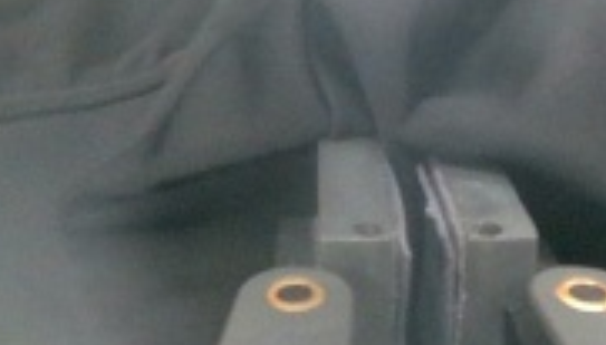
how far apart point column 590, row 1 and the black fabric seen at column 125, row 118
around 96 mm
how far apart point column 510, row 219 and point column 11, row 209
around 91 mm
how far apart point column 460, row 55 and point column 460, row 41
around 3 mm
how far apart point column 145, row 239 and point column 554, row 155
around 73 mm
